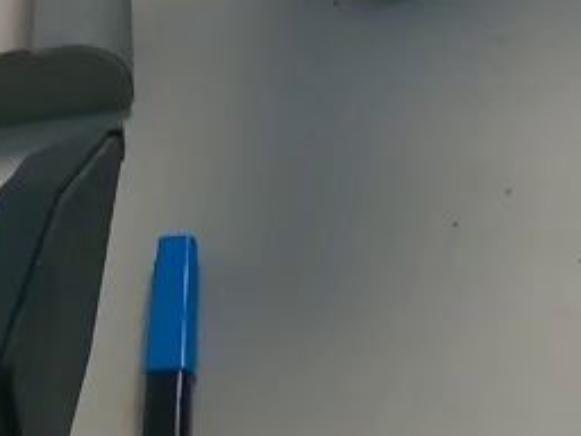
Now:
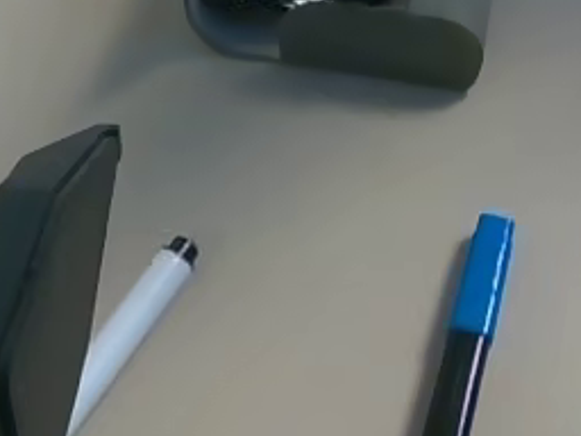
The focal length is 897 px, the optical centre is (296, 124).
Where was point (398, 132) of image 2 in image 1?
hidden
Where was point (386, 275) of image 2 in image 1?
hidden
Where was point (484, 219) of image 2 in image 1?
[164, 243]
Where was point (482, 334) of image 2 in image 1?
[180, 370]
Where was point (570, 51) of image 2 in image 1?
[227, 36]
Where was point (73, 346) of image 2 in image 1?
on the gripper
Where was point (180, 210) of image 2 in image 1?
out of view
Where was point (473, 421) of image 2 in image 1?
out of view
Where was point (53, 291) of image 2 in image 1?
on the gripper
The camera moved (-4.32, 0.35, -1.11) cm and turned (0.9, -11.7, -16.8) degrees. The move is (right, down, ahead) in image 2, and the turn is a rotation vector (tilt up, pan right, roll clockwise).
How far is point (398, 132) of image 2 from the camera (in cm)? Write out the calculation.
Match in image 1: hidden, so can't triangulate
Depth ≈ 25.3 cm
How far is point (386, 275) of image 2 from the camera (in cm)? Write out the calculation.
Match in image 1: hidden, so can't triangulate
Depth ≈ 22.3 cm
